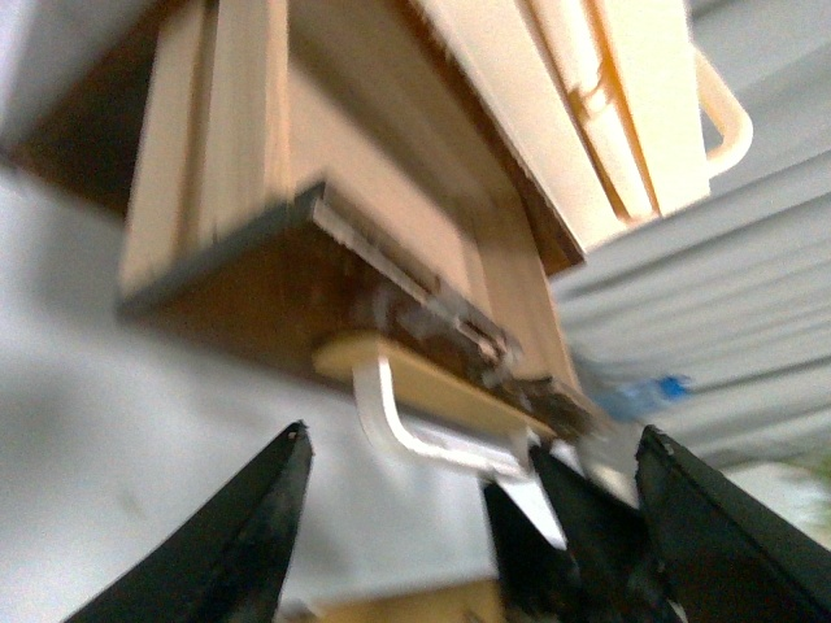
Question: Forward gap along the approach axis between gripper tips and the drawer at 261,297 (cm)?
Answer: Estimated 4.3 cm.

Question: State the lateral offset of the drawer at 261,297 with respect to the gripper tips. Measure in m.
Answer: Should be 0.049 m to the left.

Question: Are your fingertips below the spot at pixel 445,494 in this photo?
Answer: No.

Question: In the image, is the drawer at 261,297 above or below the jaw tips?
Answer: In the image, the drawer at 261,297 is above the jaw tips.

